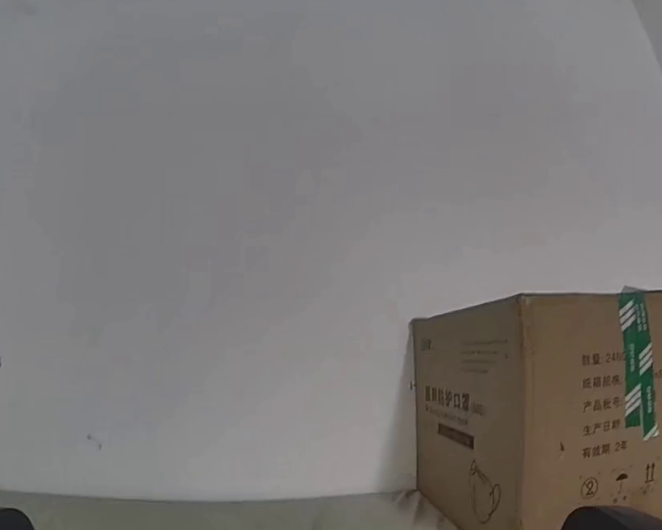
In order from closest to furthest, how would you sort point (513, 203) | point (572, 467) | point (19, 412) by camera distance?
point (572, 467) < point (19, 412) < point (513, 203)

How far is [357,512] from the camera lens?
1.035 metres

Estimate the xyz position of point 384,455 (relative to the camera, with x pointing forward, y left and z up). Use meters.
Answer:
(1.235, -0.159, -0.543)

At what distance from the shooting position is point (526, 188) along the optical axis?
4.788ft

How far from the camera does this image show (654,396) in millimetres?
727

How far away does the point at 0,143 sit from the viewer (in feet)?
4.061

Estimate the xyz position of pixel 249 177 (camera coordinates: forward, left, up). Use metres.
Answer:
(1.335, 0.240, 0.264)

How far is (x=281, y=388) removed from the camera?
1.231 metres

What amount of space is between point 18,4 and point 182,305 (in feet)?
4.667

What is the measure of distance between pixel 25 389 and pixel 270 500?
791 mm

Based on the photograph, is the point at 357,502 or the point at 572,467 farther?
the point at 357,502

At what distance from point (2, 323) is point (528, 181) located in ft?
5.754

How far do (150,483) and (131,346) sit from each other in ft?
1.300

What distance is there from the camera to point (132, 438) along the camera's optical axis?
1135 mm

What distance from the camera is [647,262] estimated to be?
1.489 m

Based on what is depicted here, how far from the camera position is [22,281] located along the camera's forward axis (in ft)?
3.836

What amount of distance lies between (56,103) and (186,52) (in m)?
0.472

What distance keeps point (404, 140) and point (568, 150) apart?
639mm

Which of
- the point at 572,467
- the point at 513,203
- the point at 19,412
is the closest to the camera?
the point at 572,467

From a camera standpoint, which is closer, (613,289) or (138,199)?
(138,199)

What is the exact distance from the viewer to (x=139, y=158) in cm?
129.7

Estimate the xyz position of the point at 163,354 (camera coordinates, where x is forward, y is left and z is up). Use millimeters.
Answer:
(1198, 466, -247)

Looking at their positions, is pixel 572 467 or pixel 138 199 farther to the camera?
pixel 138 199
